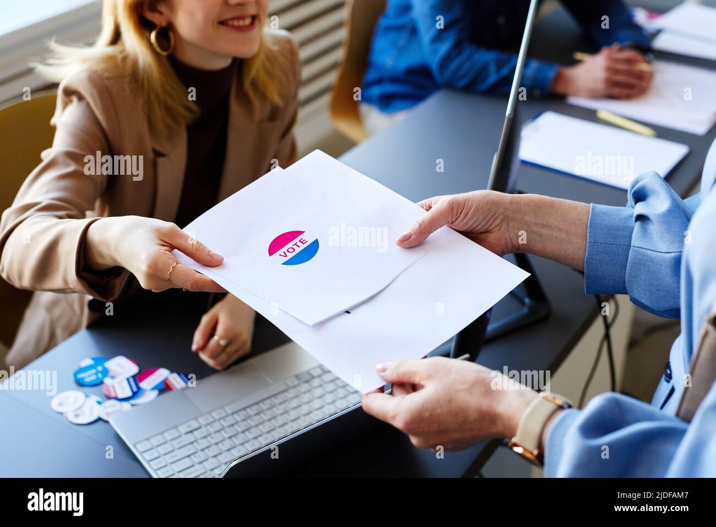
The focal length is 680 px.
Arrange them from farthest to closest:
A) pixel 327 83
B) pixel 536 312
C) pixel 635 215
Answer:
pixel 327 83 > pixel 536 312 > pixel 635 215

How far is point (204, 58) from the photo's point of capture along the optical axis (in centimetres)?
132

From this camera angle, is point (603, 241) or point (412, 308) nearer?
point (412, 308)

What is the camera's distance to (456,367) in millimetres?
749

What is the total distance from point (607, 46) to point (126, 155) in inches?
57.7

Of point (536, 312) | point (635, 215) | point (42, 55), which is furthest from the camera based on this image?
point (42, 55)

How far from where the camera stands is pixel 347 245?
2.78 ft

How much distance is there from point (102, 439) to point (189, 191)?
60cm

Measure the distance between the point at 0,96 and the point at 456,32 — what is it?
1265 mm

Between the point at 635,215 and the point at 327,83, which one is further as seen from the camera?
the point at 327,83

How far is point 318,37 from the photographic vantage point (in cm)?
297

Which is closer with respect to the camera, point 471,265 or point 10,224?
point 471,265

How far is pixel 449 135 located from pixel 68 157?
89 centimetres

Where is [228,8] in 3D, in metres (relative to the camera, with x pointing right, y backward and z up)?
(-0.24, -1.26, 0.47)

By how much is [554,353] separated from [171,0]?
91 cm

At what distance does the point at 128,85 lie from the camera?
1229 mm

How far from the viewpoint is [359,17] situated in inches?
86.7

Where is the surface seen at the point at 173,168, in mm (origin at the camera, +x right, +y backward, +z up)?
(-350, -1286, 179)

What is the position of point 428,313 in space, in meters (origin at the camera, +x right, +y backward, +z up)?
(0.08, -0.77, -0.06)

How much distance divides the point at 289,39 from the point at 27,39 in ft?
2.79

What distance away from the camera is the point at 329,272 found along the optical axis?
32.0 inches

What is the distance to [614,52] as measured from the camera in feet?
5.96

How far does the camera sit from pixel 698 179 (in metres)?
1.55
